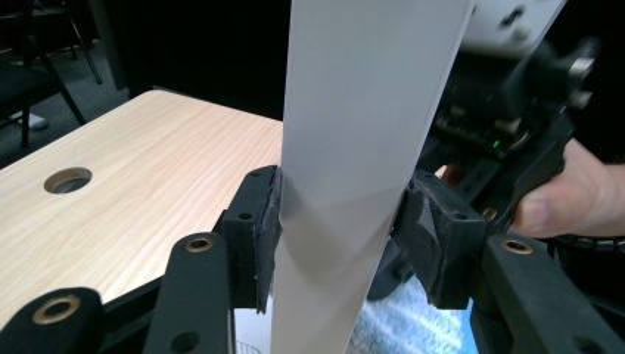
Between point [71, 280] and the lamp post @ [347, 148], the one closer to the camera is the lamp post @ [347, 148].
